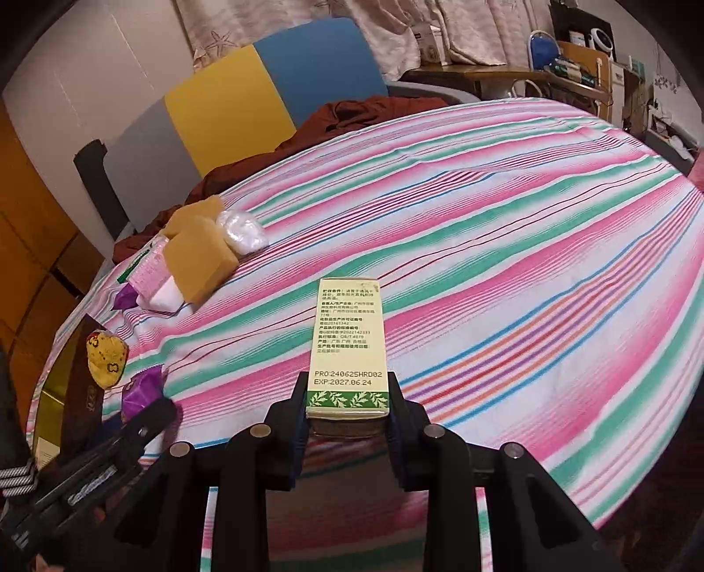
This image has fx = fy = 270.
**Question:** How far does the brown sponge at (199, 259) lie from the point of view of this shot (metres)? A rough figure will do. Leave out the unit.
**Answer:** 0.21

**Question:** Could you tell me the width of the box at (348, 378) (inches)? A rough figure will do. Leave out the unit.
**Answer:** 1

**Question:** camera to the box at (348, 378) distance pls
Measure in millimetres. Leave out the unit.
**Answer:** 98

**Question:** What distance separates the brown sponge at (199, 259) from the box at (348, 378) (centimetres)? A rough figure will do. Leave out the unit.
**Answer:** 19

